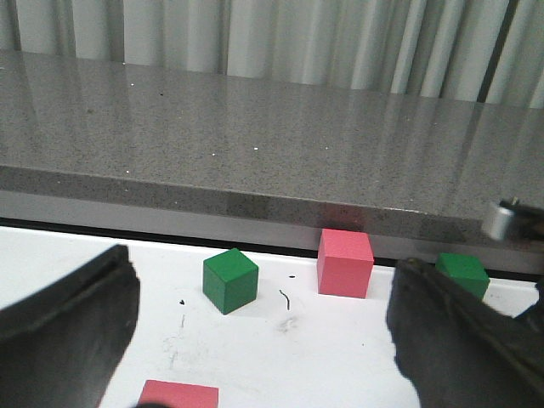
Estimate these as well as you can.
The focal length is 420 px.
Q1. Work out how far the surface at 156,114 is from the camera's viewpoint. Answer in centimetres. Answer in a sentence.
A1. Seen from the camera, the surface at 156,114 lies at a depth of 79.2 cm.

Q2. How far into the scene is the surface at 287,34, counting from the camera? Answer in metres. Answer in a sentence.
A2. The camera is separated from the surface at 287,34 by 1.115 m.

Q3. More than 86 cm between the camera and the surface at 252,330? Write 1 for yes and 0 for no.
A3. 0

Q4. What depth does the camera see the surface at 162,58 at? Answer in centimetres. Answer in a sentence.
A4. Measured from the camera, the surface at 162,58 is 114.0 cm away.

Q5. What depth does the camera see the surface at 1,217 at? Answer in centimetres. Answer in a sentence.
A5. Along the camera's viewing axis, the surface at 1,217 is 59.9 cm out.

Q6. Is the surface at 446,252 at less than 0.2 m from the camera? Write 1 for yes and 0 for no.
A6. 0

